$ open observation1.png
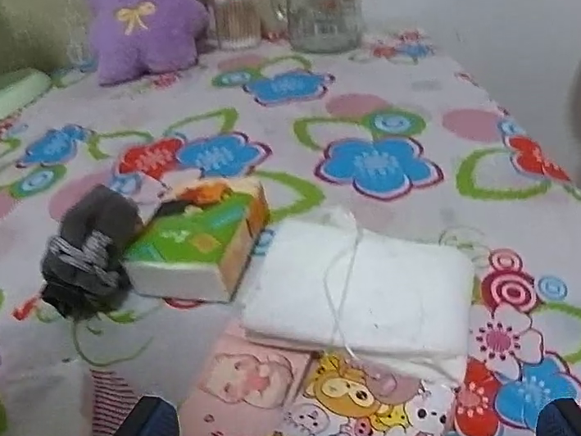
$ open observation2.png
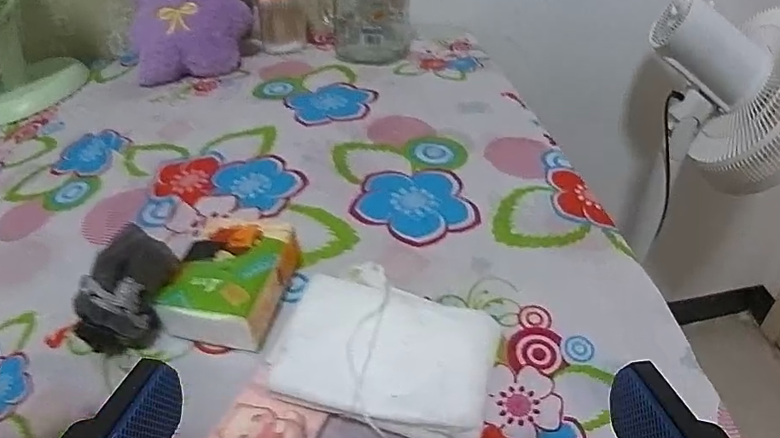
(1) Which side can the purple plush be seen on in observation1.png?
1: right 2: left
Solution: 2
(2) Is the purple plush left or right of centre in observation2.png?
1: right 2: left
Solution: 2
